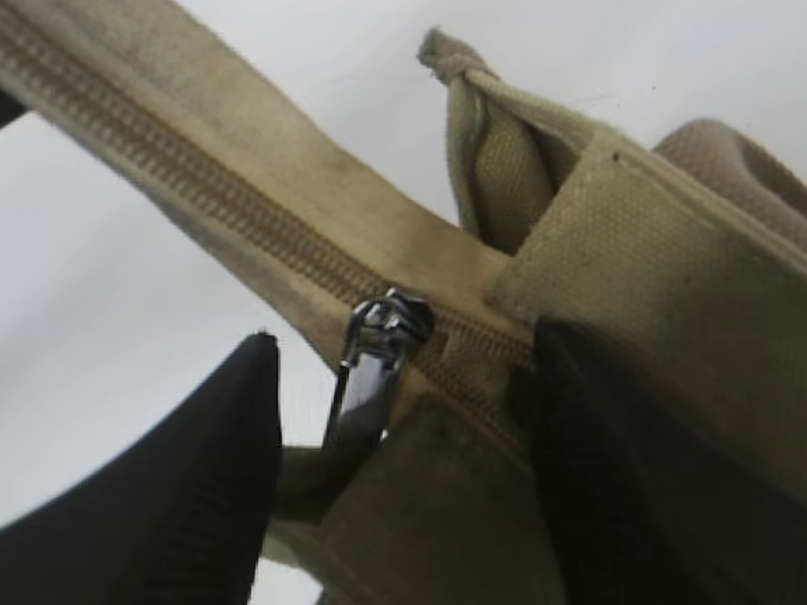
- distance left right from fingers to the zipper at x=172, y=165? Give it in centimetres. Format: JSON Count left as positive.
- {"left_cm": 3.4}
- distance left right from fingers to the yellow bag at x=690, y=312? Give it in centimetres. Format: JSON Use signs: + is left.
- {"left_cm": -4.6}
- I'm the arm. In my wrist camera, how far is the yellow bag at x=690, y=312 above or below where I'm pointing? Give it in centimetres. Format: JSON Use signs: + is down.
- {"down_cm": -1.7}
